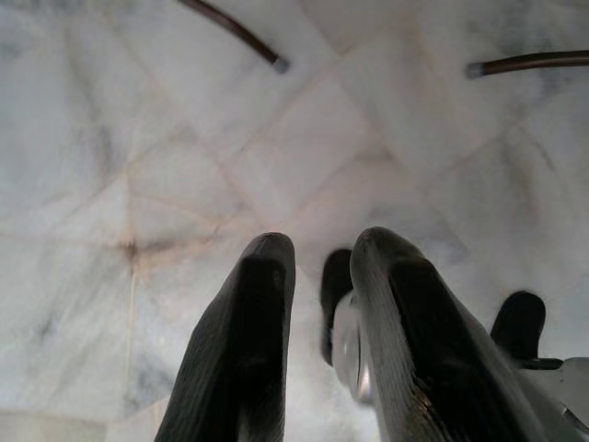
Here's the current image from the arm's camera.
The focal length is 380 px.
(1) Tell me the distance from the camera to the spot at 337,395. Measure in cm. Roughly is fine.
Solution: 64cm
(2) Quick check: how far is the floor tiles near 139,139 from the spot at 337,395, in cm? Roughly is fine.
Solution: 58cm
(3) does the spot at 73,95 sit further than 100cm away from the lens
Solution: nope
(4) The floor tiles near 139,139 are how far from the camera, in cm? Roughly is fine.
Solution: 69cm
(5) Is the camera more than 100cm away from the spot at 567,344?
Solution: nope
